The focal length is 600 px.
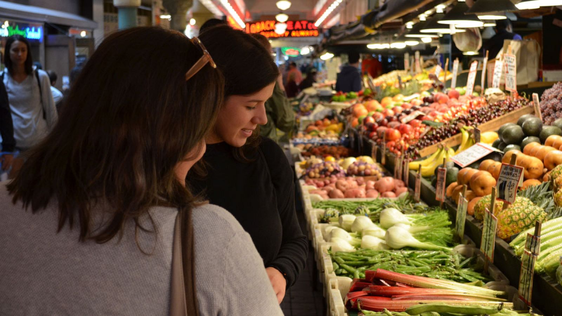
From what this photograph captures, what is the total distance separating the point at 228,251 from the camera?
1.06 m

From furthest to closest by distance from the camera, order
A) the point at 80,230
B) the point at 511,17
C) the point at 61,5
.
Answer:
the point at 61,5
the point at 511,17
the point at 80,230

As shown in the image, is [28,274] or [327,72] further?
[327,72]

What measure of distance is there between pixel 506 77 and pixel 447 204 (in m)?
1.99

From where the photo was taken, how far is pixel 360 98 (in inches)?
417

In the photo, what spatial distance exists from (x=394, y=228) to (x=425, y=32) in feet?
13.0

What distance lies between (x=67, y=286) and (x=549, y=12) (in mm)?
6073

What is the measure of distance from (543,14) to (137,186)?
630cm

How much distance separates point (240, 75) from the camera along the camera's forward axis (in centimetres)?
188

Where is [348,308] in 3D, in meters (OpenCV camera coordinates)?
(0.32, 0.71, 2.84)

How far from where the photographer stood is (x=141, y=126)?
1082mm

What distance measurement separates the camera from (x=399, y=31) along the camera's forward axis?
8609 millimetres

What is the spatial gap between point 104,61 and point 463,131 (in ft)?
14.8

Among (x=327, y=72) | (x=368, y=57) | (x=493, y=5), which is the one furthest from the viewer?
(x=327, y=72)

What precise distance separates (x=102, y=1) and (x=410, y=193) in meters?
11.8

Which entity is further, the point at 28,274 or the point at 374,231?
the point at 374,231

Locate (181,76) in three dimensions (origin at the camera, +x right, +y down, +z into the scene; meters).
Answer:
(-0.19, -0.15, 1.12)

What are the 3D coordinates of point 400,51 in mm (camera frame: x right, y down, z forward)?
(2945, -2634, 14867)

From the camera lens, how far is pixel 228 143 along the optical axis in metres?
2.02

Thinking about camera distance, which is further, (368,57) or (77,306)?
(368,57)

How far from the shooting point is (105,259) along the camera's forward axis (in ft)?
3.37

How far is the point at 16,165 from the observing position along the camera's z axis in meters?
5.41

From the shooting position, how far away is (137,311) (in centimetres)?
103
